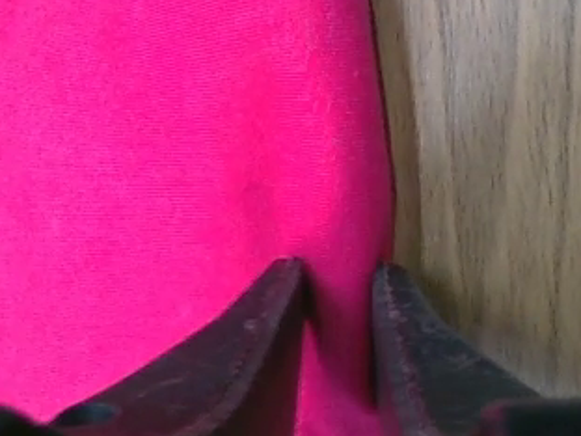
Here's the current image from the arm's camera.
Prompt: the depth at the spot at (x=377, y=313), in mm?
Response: Around 128 mm.

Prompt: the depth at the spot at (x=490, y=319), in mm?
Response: Around 144 mm.

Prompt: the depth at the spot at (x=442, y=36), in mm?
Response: Around 135 mm.

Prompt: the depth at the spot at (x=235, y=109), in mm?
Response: Around 151 mm.

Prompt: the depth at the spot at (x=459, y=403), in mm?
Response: Around 76 mm.

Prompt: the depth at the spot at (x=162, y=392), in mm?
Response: Around 84 mm.

